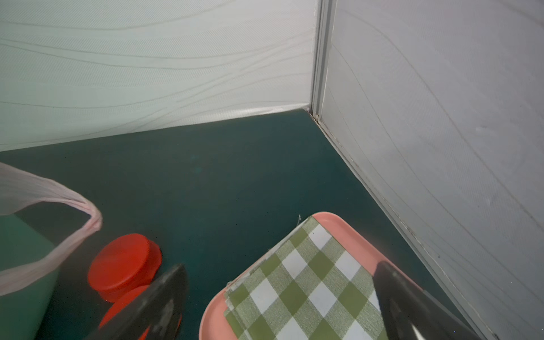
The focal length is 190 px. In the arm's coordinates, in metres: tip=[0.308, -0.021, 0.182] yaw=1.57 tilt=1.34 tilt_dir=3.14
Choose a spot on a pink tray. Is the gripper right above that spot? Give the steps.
Pink tray: at (332, 219)
Where the gripper would land: below the picture
Gap right in the picture ≈ 0.083 m
Gap up in the picture ≈ 0.142 m
Picture right, in the arm's axes = (cos(yaw), sin(yaw)) = (cos(1.57), sin(1.57)) = (0.001, 1.000)
Picture up, in the arm's axes = (-sin(yaw), cos(yaw)) = (-1.000, 0.001)
Move = gap right × picture right + gap up × picture up = 0.083 × (0.001, 1.000) + 0.142 × (-1.000, 0.001) = (-0.142, 0.083) m
New position = tip + move = (0.308, -0.021) + (-0.142, 0.083) = (0.166, 0.062) m
Length of the move = √((-0.142)² + 0.083²) = 0.164 m
Lined up (within 0.02 m)? 0.164 ≥ 0.02, so no
